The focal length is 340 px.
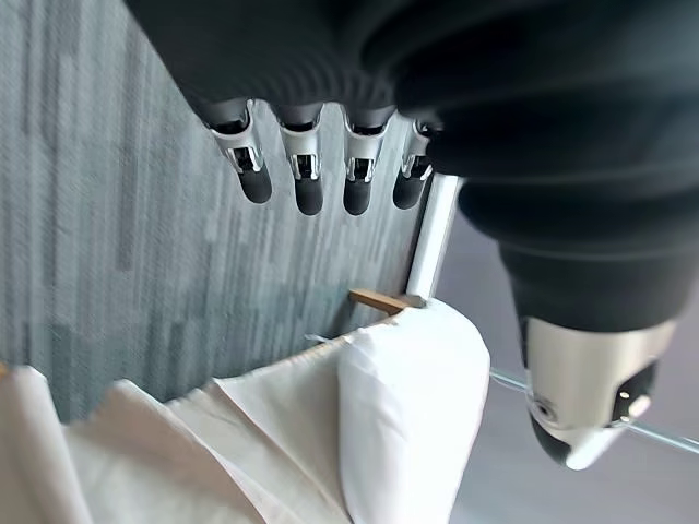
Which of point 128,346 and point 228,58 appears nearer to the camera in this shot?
point 228,58

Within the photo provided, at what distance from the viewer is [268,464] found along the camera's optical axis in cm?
44.3

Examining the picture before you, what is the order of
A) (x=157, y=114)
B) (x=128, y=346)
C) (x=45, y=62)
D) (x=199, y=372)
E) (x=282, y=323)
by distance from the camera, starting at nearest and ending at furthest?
(x=45, y=62) < (x=157, y=114) < (x=128, y=346) < (x=199, y=372) < (x=282, y=323)

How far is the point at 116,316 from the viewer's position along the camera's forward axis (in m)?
0.728

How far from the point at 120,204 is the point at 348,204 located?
2.200 feet

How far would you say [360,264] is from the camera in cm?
139.1

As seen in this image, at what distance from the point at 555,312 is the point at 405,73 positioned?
57mm

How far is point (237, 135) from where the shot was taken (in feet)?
0.407

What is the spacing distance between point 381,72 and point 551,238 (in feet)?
0.143

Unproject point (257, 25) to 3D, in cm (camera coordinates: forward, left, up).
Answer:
(6.0, 1.7, 4.5)

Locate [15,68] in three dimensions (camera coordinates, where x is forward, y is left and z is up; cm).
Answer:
(49.5, 50.3, 31.6)

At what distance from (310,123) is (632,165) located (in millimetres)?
110

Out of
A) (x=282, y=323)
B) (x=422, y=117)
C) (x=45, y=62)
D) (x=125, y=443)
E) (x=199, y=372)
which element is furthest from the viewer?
(x=282, y=323)

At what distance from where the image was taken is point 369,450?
446mm

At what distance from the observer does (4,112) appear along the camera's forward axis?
502 millimetres

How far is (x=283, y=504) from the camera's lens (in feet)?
1.339

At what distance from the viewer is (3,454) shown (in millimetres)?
334

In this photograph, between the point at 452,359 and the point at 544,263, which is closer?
the point at 544,263

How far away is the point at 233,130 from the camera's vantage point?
0.120 metres

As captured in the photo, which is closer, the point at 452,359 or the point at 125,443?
the point at 125,443

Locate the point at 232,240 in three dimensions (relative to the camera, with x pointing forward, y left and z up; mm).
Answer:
(890, 324, 107)

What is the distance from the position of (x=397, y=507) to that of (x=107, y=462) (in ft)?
1.133

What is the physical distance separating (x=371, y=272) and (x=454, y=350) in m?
0.718
